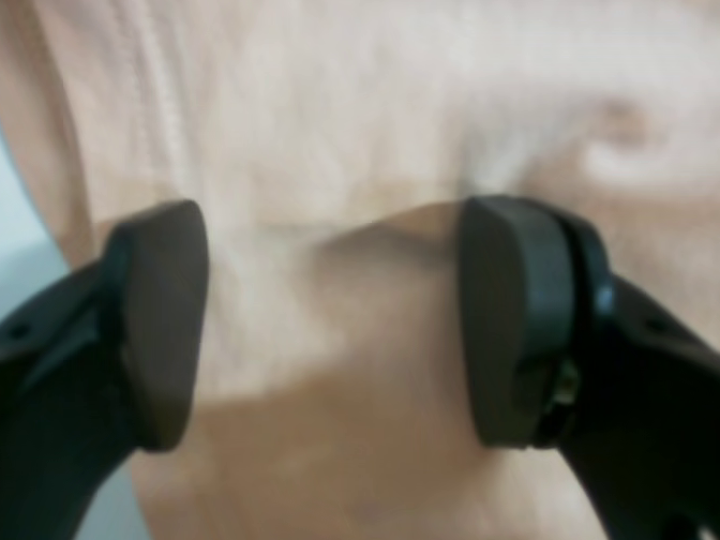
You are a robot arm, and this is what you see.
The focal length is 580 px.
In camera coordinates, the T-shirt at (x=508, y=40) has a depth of 12.0 centimeters.
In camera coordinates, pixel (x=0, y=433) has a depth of 6.7 centimeters.
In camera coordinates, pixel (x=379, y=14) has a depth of 11.9 centimeters.
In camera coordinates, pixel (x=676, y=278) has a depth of 12.6 centimeters.
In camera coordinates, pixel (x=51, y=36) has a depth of 12.3 centimeters.
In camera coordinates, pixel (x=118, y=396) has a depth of 8.6 centimeters.
